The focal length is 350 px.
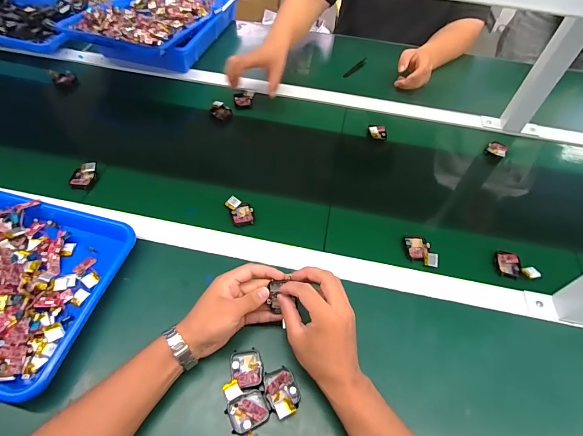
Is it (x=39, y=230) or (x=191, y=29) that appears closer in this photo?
(x=39, y=230)

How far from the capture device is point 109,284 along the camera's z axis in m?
0.47

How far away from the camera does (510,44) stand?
107.3 cm

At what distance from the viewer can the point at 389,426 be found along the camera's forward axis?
13.87 inches

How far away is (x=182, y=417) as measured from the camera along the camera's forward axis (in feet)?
1.29

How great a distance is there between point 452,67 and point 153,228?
830 mm

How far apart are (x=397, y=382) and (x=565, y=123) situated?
1007mm

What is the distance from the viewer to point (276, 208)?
58.6 cm

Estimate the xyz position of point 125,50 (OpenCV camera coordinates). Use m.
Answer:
(-0.342, -0.343, 0.722)

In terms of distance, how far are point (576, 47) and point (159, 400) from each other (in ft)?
2.72

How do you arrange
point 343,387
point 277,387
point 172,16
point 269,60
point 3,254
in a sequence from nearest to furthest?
point 343,387, point 277,387, point 3,254, point 269,60, point 172,16

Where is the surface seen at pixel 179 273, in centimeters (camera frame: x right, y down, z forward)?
(-16.2, 8.0, 50.2)

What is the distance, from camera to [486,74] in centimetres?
87.9

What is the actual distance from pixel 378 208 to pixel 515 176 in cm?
46.8

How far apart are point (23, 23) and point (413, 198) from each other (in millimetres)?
1203

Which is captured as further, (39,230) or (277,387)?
(39,230)

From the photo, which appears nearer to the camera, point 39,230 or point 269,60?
point 39,230

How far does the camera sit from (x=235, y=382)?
0.41 m

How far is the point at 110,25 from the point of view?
735 mm

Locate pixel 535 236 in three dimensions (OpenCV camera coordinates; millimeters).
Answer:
(819, 63, 1208)

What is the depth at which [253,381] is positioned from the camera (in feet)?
1.37

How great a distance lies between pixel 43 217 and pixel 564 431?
0.74 meters

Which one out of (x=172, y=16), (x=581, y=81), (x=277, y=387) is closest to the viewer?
(x=277, y=387)
